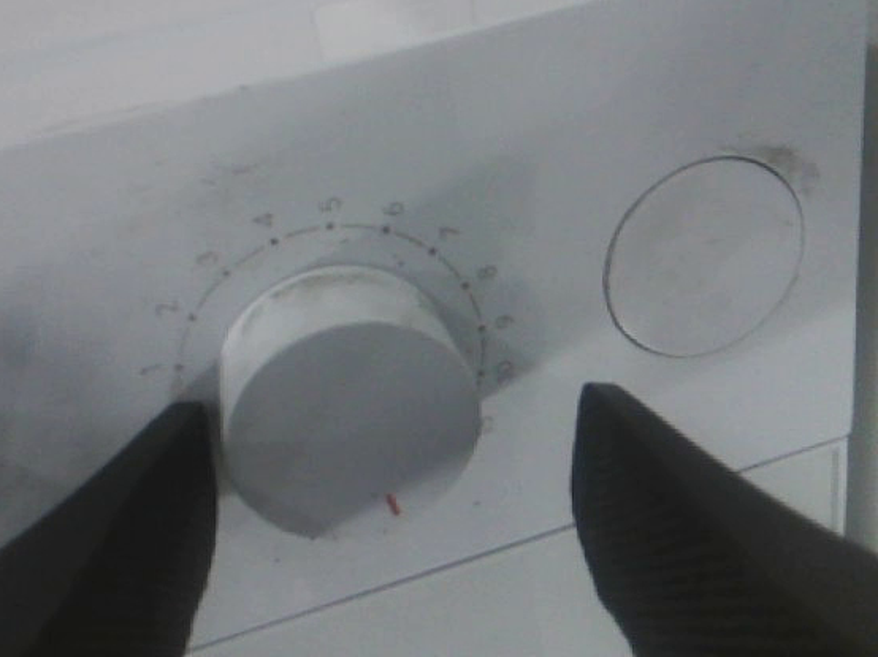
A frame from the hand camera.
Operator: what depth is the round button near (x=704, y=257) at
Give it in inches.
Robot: I'd say 5.1 in.
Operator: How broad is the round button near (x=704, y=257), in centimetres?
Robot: Something like 3.4 cm.
